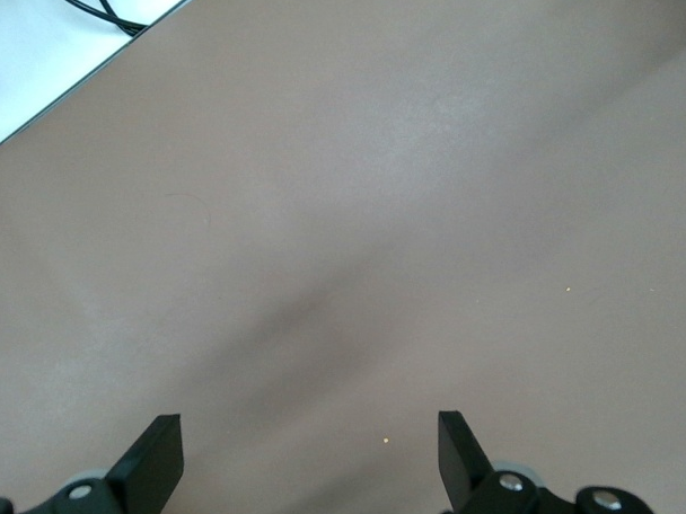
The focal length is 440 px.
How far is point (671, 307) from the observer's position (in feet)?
1.408

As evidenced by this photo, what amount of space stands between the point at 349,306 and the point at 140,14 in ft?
1.147

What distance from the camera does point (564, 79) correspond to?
1.338 feet

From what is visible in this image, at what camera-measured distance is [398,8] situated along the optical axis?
1.334 ft

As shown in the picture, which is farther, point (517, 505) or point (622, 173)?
point (622, 173)

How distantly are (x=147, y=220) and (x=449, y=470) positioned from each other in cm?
39.9

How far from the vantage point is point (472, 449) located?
122mm

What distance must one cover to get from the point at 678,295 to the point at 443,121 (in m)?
0.288

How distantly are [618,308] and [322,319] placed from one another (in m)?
0.296

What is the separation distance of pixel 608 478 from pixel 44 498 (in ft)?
2.041

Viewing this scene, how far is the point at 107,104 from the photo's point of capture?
1.410 feet

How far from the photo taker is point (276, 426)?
1.521 feet

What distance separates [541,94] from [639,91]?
0.089 m

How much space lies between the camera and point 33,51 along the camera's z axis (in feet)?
1.408

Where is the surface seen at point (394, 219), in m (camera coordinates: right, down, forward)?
(0.050, -0.037, 0.431)

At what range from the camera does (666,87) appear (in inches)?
15.93

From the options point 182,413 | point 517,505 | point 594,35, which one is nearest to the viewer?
point 517,505

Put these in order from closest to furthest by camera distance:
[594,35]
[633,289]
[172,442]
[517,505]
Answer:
[517,505] → [172,442] → [594,35] → [633,289]

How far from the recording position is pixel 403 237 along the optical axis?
0.433 meters

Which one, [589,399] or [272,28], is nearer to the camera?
[272,28]

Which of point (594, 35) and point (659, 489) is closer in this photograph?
point (594, 35)

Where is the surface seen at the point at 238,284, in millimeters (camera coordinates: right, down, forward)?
(-107, 28, 446)

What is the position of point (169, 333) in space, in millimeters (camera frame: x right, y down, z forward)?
(-183, 80, 456)
